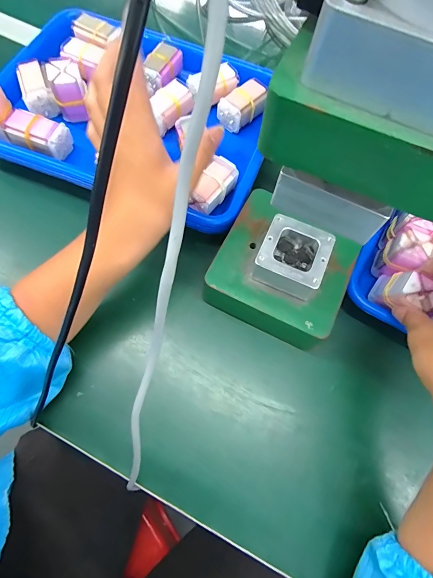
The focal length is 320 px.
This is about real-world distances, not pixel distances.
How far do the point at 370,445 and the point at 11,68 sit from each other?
572 millimetres

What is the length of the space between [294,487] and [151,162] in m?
0.29

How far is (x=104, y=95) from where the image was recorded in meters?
0.24

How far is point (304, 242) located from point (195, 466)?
0.744 ft

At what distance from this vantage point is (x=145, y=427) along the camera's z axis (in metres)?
0.29

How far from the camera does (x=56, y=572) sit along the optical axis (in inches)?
13.40

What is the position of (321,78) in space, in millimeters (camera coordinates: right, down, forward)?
(40, -81, 123)

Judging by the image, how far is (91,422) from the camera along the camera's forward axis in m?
0.29

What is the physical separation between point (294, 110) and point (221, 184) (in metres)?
0.21

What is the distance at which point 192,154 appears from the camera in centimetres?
11.5

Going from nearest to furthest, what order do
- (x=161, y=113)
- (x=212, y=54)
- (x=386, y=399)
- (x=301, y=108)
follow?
(x=212, y=54), (x=301, y=108), (x=386, y=399), (x=161, y=113)

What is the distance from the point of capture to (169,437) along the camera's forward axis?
0.29 metres

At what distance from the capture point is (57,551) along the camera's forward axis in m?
0.35

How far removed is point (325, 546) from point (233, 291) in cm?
23.0

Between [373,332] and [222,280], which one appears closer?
[222,280]

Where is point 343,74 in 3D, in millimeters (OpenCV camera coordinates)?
(47, -79, 119)

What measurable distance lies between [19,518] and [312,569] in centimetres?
29.7

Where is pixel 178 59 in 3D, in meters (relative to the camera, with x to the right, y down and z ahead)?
(-0.049, -0.297, 0.416)

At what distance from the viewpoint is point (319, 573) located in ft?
0.87

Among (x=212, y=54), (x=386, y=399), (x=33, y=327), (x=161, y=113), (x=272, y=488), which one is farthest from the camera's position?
(x=161, y=113)

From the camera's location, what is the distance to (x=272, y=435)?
0.965 ft

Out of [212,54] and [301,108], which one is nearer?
[212,54]
